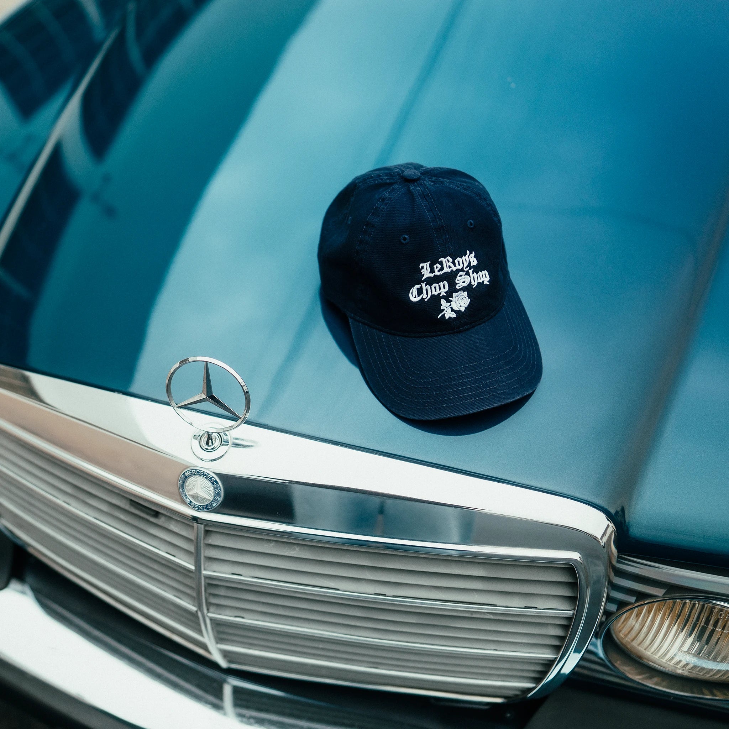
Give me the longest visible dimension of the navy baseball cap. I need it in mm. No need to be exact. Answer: 252 mm.
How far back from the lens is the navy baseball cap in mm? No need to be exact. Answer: 1072 mm.
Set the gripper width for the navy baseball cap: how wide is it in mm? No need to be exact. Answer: 163 mm.
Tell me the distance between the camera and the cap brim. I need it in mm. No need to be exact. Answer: 1068 mm.
